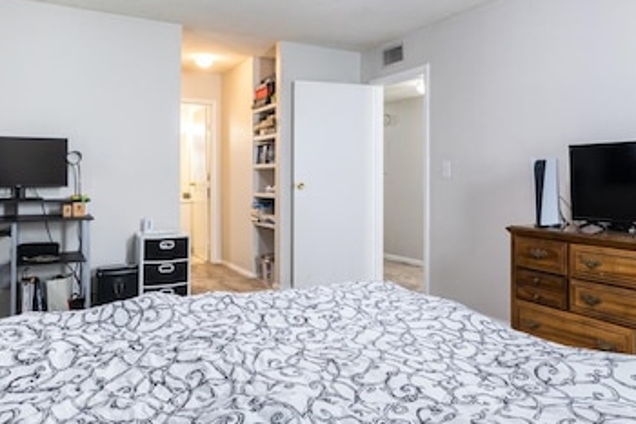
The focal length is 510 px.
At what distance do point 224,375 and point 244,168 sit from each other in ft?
15.4

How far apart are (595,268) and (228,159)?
4.74 m

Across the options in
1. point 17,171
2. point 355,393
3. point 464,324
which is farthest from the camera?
point 17,171

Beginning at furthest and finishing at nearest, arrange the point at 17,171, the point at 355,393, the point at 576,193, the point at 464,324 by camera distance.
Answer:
the point at 17,171, the point at 576,193, the point at 464,324, the point at 355,393

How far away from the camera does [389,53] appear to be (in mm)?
4886

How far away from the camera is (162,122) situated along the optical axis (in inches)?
175

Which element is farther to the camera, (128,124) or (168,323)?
(128,124)

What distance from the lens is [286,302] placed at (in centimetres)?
186

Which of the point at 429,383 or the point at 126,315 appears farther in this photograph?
the point at 126,315

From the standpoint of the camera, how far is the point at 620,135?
2.90 meters

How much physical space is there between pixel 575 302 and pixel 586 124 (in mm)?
1154

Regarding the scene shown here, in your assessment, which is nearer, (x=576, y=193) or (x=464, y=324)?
(x=464, y=324)

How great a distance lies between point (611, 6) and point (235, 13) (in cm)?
271

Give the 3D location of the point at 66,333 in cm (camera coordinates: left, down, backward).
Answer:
(73, 35, -155)

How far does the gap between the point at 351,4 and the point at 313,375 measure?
3.26 meters

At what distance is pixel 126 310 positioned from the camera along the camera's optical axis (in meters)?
1.72

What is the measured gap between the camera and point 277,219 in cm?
501

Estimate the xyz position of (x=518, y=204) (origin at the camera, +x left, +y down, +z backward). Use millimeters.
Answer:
(-1431, -56, -3535)

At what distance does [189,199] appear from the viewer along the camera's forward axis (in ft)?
24.3

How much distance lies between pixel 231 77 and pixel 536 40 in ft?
12.8

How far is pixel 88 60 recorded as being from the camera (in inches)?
164

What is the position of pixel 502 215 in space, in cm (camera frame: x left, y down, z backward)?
(-136, 2, -367)

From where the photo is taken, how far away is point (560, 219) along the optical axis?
9.77 ft
